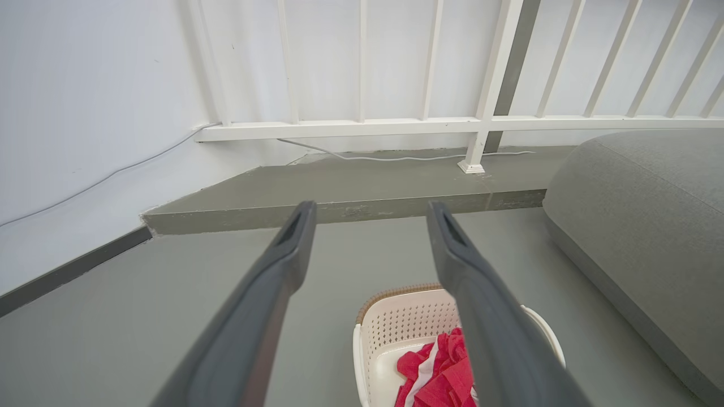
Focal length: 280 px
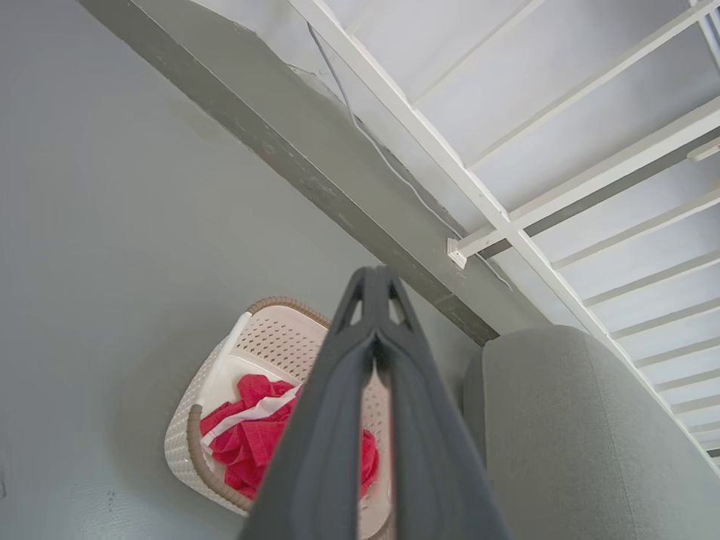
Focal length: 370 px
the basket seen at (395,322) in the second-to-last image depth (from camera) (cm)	50
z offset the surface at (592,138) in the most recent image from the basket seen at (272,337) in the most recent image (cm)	34
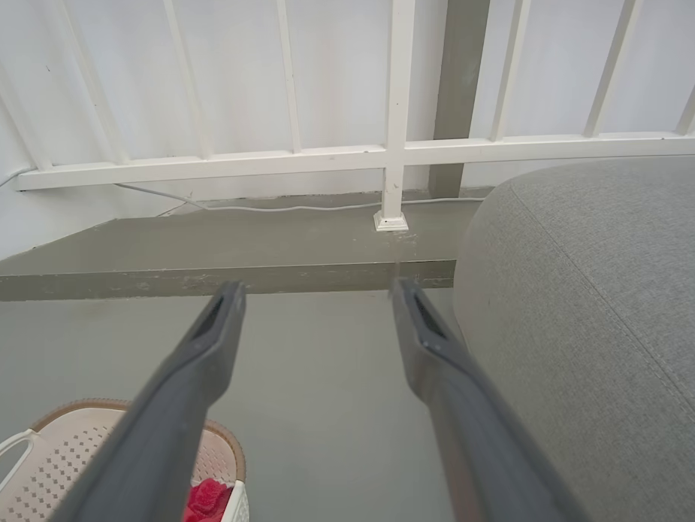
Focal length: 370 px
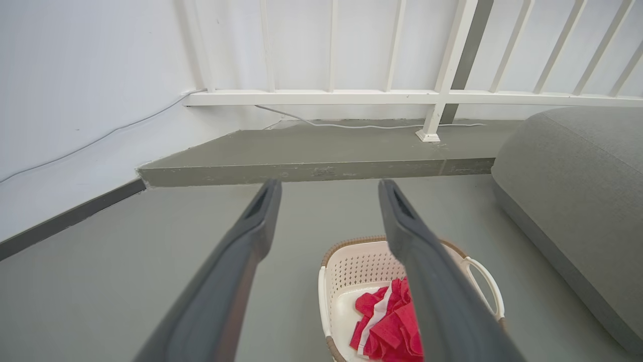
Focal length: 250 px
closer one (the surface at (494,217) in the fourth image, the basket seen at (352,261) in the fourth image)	basket seen at (352,261) in the fourth image
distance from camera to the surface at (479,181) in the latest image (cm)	86
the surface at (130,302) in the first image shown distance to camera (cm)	60
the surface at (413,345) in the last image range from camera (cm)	39
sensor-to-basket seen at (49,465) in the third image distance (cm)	39
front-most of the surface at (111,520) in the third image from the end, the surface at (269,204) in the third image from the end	surface at (111,520) in the third image from the end
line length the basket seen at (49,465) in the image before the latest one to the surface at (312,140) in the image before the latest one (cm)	83
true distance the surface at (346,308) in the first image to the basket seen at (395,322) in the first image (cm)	14
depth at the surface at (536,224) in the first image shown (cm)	83
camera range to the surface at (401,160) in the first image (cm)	102
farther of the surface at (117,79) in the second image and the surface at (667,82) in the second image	surface at (667,82) in the second image
